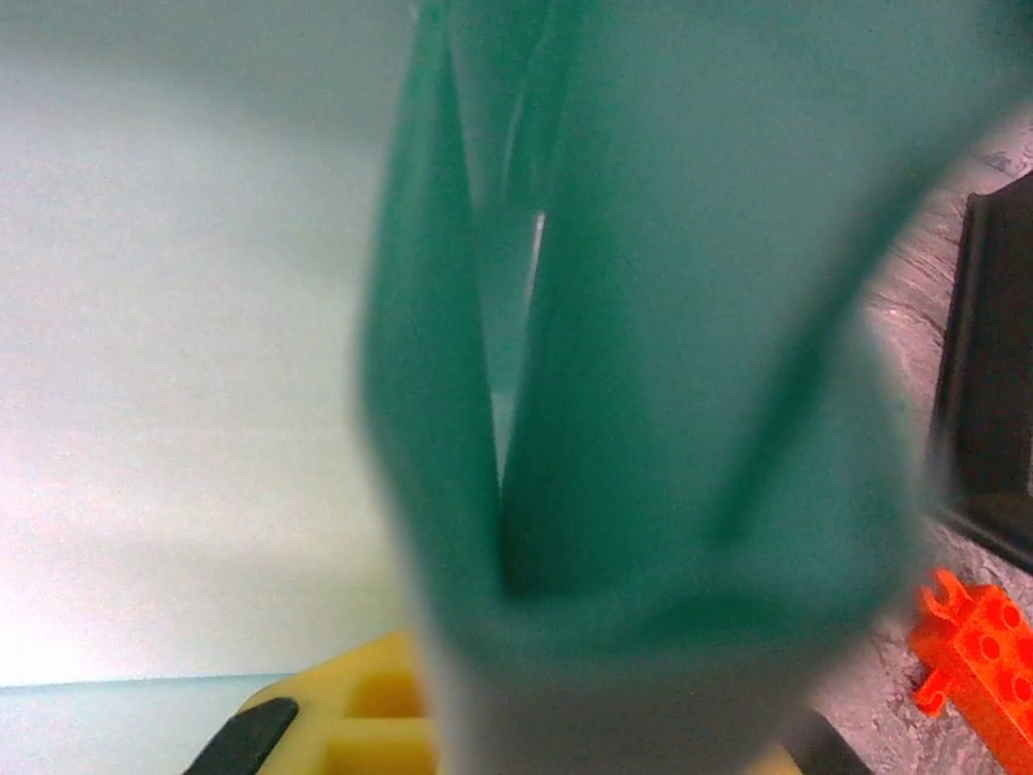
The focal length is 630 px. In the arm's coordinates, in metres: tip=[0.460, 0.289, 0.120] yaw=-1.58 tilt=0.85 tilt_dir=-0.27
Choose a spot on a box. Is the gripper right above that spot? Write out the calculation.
Box: at (648, 323)
Spot straight below the gripper: (429, 633)
Error right in the image ≈ 0.072 m
Error up in the image ≈ 0.102 m
Image right, in the arm's axes = (cos(yaw), sin(yaw)) = (cos(-1.58), sin(-1.58)) = (-0.009, -1.000)
Image up, in the arm's axes = (-sin(yaw), cos(yaw)) = (1.000, -0.009)
Move = error right × image right + error up × image up = 0.072 × (-0.009, -1.000) + 0.102 × (1.000, -0.009) = (0.101, -0.073) m
Target = tip + move = (0.460, 0.289) + (0.101, -0.073) = (0.561, 0.216) m
Distance to move = √(0.101² + (-0.073)²) = 0.125 m
Lined up (within 0.02 m)? 0.125 ≥ 0.02, so no
